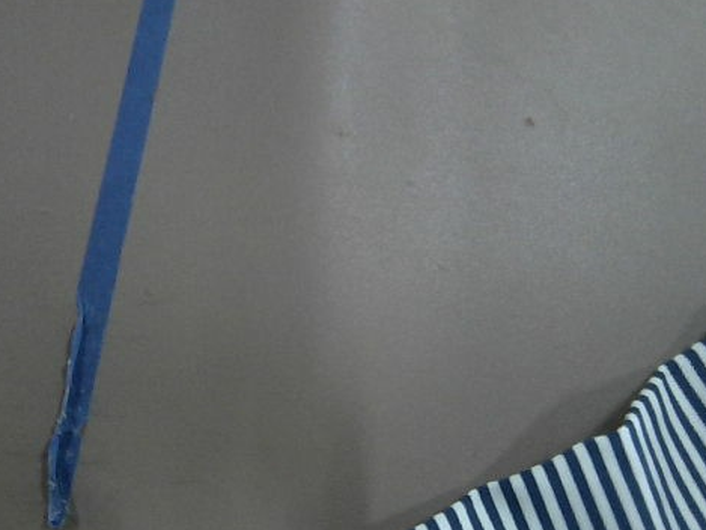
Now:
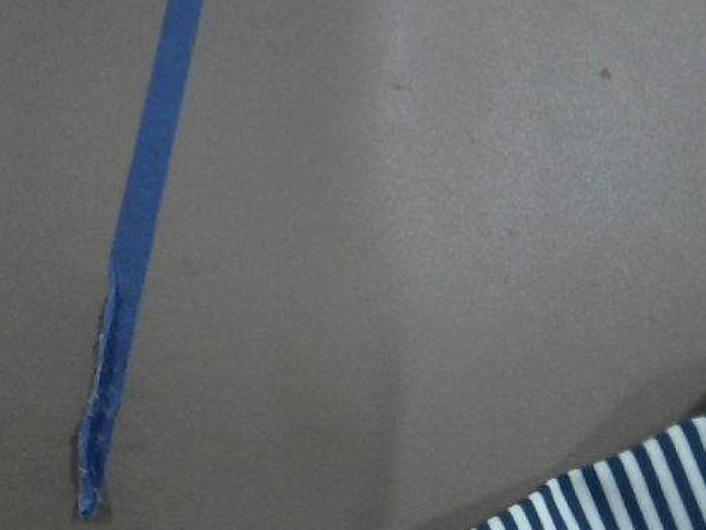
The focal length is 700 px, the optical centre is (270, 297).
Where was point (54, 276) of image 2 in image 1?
[26, 305]
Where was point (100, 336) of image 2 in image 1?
[68, 361]
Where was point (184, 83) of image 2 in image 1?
[147, 127]
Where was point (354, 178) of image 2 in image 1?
[302, 216]
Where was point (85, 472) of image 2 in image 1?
[54, 485]
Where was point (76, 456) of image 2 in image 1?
[46, 471]
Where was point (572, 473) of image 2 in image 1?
[491, 485]
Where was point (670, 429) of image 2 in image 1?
[576, 446]
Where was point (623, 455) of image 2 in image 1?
[535, 469]
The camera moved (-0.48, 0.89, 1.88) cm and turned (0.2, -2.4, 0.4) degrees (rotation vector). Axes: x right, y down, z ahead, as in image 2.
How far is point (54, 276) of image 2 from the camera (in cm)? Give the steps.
In image 1: (26, 305)
Lens distortion: small
Without the rotation = (26, 305) rotated by (-0.2, 2.4, -0.4) degrees = (58, 309)
Shift in y = 309 - 276 = 33 px
Pixels from centre = 309 - 297 = 12 px
Depth = (focal length * move down - pixels from centre * move ahead) / shift = (700 * 0.89 - 12 * 1.88) / 33 = (623 - 22.56) / 33 = 600.44 / 33 = 18.2 cm
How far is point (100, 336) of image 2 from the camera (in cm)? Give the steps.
In image 1: (68, 361)
Lens distortion: small
Without the rotation = (68, 361) rotated by (-0.2, 2.4, -0.4) degrees = (100, 364)
Shift in y = 364 - 336 = 28 px
Pixels from centre = 364 - 297 = 67 px
Depth = (focal length * move down - pixels from centre * move ahead) / shift = (700 * 0.89 - 67 * 1.88) / 28 = (623 - 125.96) / 28 = 497.04 / 28 = 17.8 cm
